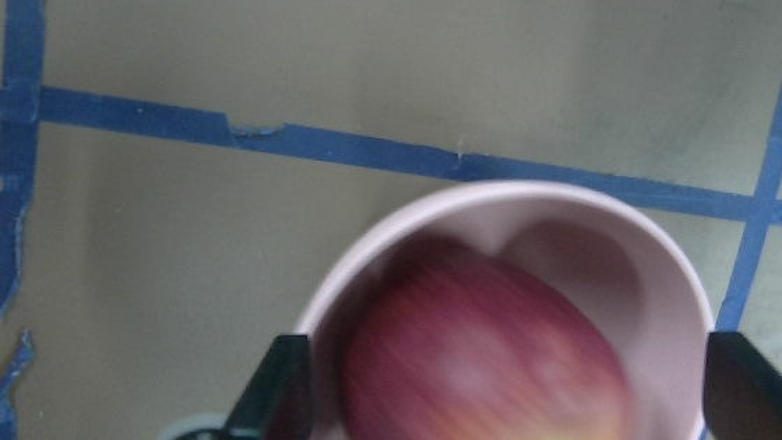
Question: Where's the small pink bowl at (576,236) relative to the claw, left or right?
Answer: right

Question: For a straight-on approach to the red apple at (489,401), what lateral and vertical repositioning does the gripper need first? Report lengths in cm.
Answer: left by 0.4 and down by 1.0

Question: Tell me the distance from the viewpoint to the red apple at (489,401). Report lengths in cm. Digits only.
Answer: 15.6

